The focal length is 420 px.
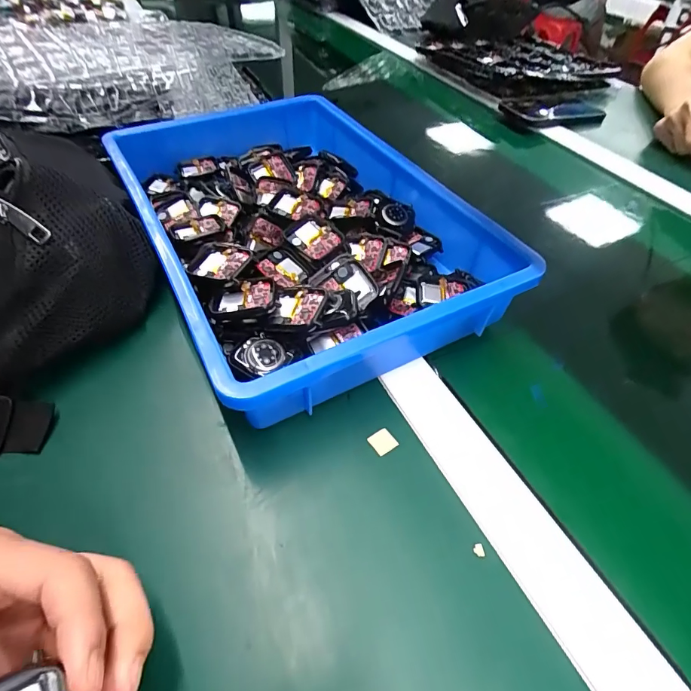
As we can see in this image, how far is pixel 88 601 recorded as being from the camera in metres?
0.16

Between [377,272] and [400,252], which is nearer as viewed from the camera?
[377,272]

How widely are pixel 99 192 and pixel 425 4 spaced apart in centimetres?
104.9

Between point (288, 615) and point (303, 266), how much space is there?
23.4 centimetres

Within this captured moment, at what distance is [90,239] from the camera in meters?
0.31

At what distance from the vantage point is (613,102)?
797 millimetres

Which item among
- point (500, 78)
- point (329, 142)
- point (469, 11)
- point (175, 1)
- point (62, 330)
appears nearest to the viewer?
point (62, 330)

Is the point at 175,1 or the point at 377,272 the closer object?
the point at 377,272

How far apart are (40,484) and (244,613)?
0.15m

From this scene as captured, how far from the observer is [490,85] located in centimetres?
72.2

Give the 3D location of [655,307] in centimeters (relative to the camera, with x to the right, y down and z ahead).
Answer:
(71.8, -8.7, 97.8)

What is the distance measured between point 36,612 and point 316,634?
13.5 cm

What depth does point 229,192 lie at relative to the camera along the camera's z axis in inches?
16.36

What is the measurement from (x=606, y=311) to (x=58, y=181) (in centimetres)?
114.0

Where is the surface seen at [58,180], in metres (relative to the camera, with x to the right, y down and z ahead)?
(-0.204, -0.117, 0.302)

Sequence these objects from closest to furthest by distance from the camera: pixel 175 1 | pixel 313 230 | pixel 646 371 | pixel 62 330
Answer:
pixel 62 330
pixel 313 230
pixel 646 371
pixel 175 1

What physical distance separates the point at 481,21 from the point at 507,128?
1.215ft

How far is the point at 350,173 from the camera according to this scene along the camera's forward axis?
469 mm

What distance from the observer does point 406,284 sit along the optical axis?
35.1cm

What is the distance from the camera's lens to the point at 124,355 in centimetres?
33.2

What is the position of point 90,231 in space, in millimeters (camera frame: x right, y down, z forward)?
(-186, -83, 311)

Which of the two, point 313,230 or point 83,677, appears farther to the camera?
point 313,230

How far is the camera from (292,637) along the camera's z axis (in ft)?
0.75
